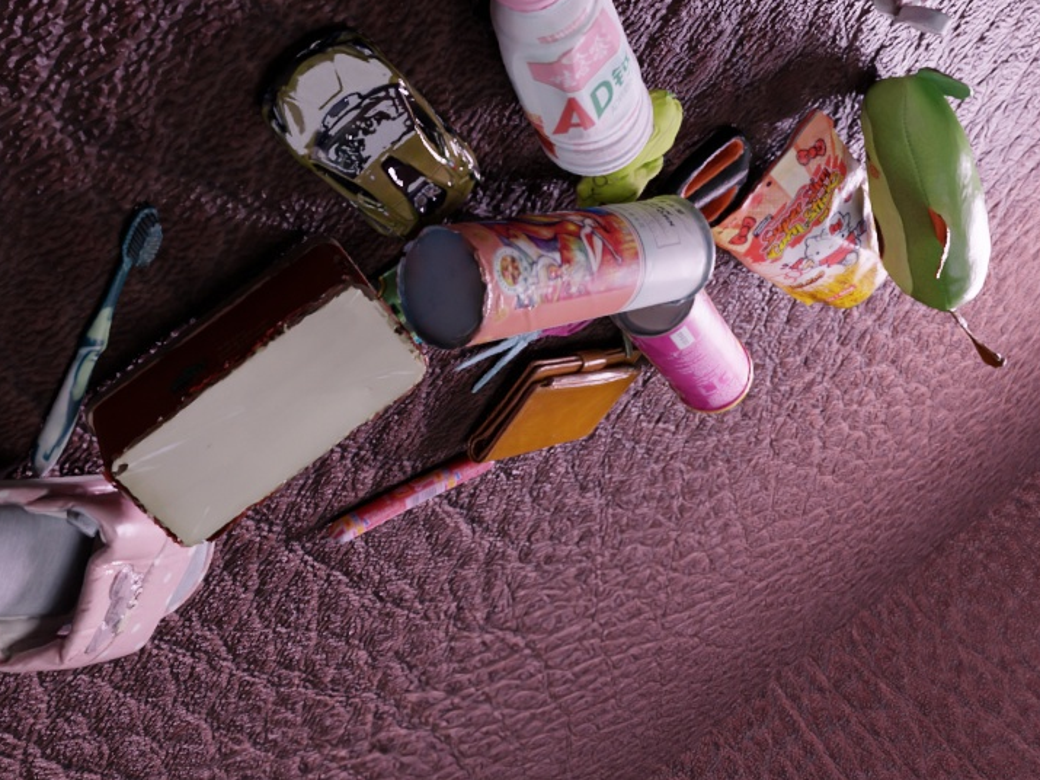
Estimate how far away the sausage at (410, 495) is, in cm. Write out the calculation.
Edge pixels: (332, 541), (489, 461)
Physical size across the view ≈ 13.4 cm
Size in pixels = √((489 − 332)² + (541 − 461)²) = 176 px
Focal length ≈ 1330 px
Distance from the camera = focal length × physical size ÷ size in pixels = 1330 × 13.4 ÷ 176 = 101.3 cm
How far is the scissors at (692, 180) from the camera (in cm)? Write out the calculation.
Edge pixels: (541, 335), (743, 132)
Physical size across the view ≈ 20.0 cm
Size in pixels = √((743 − 541)² + (335 − 132)²) = 286 px
Distance from the camera = focal length × physical size ÷ size in pixels = 1330 × 20.0 ÷ 286 = 93.0 cm
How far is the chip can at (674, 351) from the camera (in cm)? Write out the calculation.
Edge pixels: (658, 305), (730, 408)
Physical size across the view ≈ 9.9 cm
Size in pixels = √((730 − 658)² + (408 − 305)²) = 126 px
Distance from the camera = focal length × physical size ÷ size in pixels = 1330 × 9.9 ÷ 126 = 104.5 cm
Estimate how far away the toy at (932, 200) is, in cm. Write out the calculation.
Edge pixels: (947, 74), (985, 363)
Physical size across the view ≈ 22.9 cm
Size in pixels = √((985 − 947)² + (363 − 74)²) = 291 px
Distance from the camera = focal length × physical size ÷ size in pixels = 1330 × 22.9 ÷ 291 = 104.7 cm
